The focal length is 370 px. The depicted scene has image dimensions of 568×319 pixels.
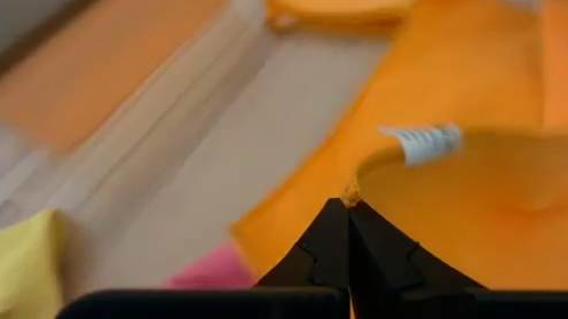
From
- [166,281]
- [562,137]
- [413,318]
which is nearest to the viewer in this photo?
[413,318]

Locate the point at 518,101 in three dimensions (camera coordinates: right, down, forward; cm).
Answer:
(15.3, -3.8, 22.9)

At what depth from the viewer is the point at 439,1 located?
0.946 ft

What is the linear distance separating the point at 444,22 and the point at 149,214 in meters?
0.263

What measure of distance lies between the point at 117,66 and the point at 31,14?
0.182 m

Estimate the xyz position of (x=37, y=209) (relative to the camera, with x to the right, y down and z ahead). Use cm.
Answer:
(-18.3, 3.8, 29.1)

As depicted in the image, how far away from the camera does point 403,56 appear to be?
0.270 meters

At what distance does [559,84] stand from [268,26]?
24.4 cm

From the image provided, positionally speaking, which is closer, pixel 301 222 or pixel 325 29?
pixel 301 222

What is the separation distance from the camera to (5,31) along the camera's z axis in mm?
420

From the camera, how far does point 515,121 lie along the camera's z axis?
22.0 centimetres

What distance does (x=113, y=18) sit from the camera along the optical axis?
1.049 ft

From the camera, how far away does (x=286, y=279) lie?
0.061 metres

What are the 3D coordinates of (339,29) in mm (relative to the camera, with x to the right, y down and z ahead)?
(49, -115, 323)

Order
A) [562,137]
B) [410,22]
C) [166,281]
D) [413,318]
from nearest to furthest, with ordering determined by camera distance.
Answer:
[413,318] → [562,137] → [166,281] → [410,22]

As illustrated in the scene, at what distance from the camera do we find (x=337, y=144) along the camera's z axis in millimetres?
246

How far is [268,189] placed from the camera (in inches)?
9.86

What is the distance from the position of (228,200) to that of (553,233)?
194 millimetres

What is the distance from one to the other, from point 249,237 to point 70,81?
204mm

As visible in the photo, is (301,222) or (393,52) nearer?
(301,222)

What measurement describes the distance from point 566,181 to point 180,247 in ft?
0.760

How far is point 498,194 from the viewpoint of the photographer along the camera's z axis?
191 millimetres

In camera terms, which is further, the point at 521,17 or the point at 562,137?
the point at 521,17
